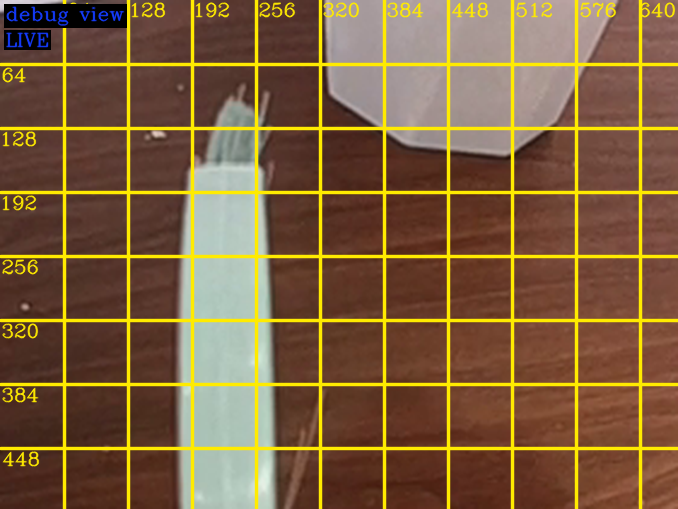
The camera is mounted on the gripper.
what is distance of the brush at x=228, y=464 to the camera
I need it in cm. Around 7.8 cm
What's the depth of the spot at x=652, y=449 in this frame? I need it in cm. Around 36.5 cm
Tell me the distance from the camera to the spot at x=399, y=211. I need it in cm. Around 44.8 cm
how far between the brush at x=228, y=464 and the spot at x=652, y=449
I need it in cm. Around 33.8 cm
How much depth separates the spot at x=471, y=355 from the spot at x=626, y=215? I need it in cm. Around 8.7 cm
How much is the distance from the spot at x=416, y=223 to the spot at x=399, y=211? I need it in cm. Around 1.2 cm
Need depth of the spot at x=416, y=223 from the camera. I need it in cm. Around 44.4 cm
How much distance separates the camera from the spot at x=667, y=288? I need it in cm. Around 44.0 cm
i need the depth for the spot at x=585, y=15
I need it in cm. Around 42.0 cm
